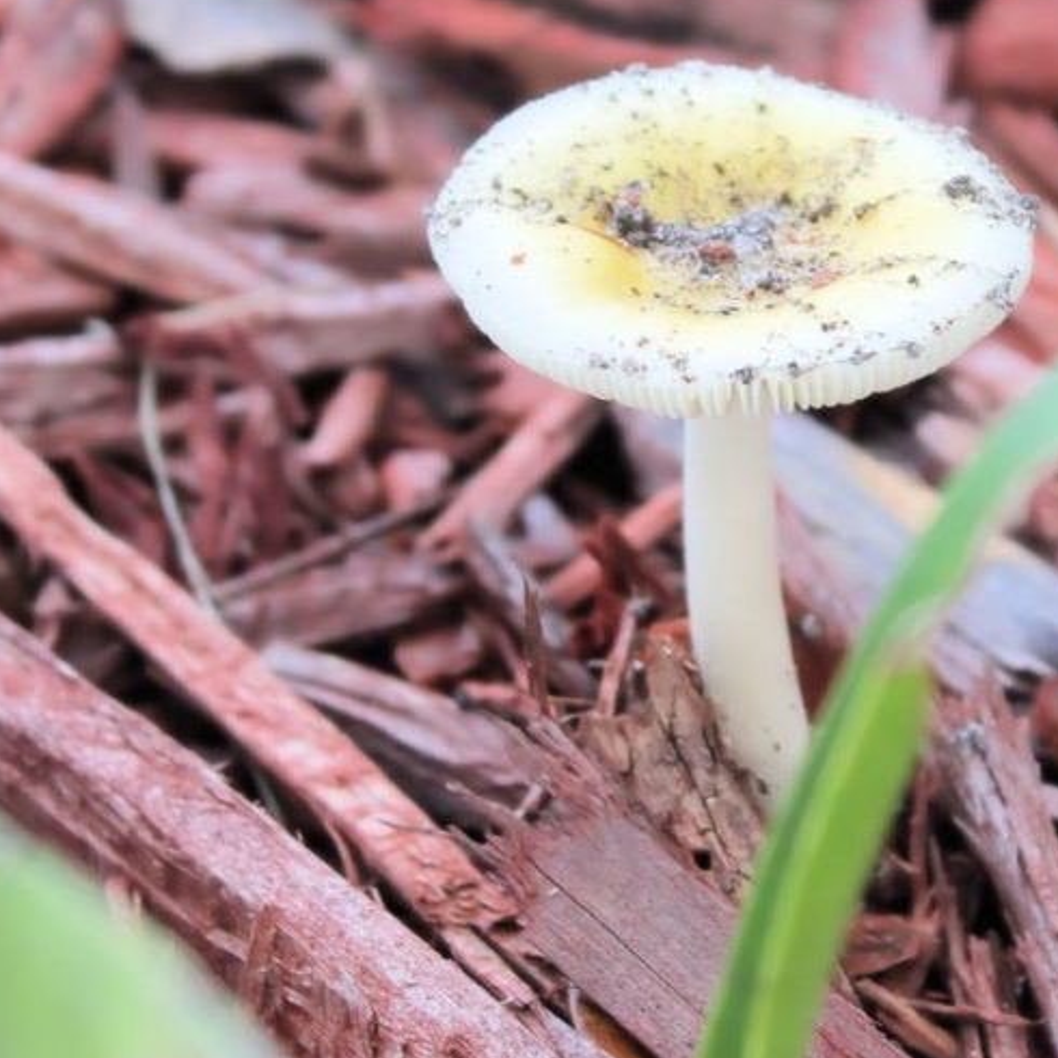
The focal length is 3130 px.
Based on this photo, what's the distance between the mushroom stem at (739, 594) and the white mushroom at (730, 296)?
About 1.1 in apart.
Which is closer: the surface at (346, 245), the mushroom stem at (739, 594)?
The closer one is the mushroom stem at (739, 594).
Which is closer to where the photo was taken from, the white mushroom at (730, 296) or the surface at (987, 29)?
The white mushroom at (730, 296) is closer to the camera.
